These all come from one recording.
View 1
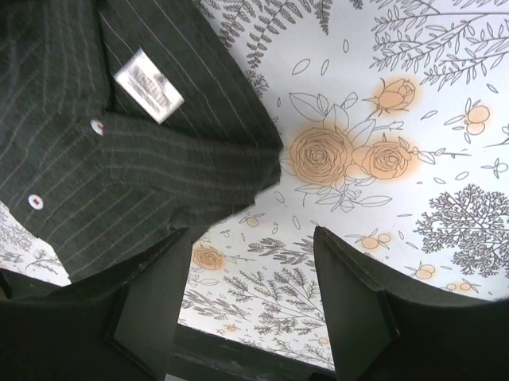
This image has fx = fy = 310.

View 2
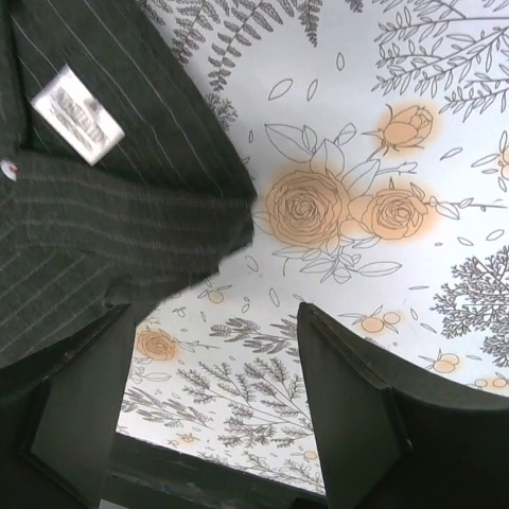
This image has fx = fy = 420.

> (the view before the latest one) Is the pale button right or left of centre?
left
